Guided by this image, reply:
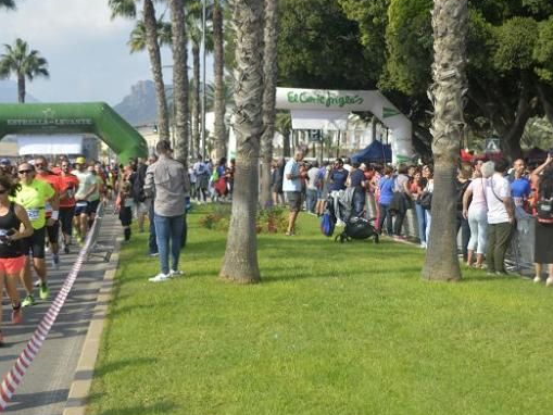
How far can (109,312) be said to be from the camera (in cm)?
1008

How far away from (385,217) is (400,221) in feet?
1.48

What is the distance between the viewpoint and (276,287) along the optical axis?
1121 centimetres

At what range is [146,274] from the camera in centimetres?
1303

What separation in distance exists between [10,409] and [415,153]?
35864mm

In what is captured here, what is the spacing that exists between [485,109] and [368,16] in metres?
7.07

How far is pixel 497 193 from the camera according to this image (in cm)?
1261

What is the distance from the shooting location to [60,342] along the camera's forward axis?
358 inches

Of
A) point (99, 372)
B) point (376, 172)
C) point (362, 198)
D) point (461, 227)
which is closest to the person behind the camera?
point (99, 372)

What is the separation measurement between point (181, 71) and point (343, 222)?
1504 cm

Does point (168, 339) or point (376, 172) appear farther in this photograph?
point (376, 172)

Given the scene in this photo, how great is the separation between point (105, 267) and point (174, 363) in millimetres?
7603

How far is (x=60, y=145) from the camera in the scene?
3648 centimetres

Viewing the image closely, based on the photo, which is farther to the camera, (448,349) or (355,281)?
(355,281)

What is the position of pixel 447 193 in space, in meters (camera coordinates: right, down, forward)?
(2.34, -0.19, 11.93)

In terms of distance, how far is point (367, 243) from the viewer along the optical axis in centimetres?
1771

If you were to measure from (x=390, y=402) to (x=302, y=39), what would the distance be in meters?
30.8

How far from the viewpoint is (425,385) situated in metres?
6.39

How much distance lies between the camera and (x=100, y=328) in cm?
908

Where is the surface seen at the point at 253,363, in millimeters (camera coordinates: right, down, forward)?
(-191, 1297, 7138)

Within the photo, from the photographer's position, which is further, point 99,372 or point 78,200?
point 78,200

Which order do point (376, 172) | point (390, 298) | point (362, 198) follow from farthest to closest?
1. point (376, 172)
2. point (362, 198)
3. point (390, 298)

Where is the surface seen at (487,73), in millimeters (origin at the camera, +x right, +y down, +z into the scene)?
(7555, -4814, 31205)
